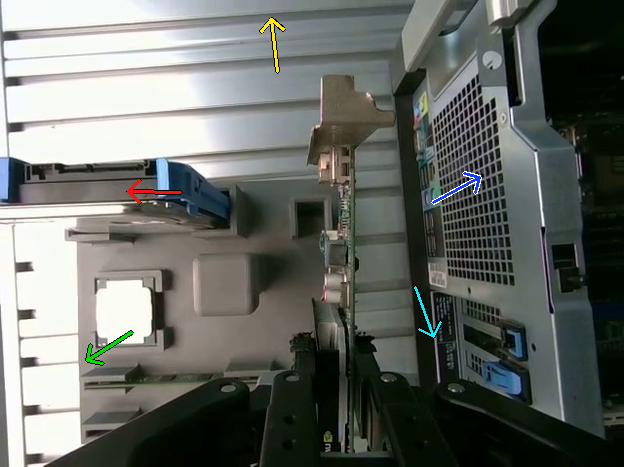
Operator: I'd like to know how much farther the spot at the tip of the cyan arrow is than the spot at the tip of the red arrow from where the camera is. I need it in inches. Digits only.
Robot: 5.4
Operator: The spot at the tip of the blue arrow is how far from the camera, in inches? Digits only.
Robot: 8.5
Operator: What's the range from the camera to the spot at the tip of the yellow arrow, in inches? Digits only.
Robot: 13.0
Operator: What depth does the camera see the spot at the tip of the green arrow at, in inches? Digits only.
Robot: 12.3
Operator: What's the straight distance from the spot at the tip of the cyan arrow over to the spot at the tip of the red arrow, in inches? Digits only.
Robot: 9.7
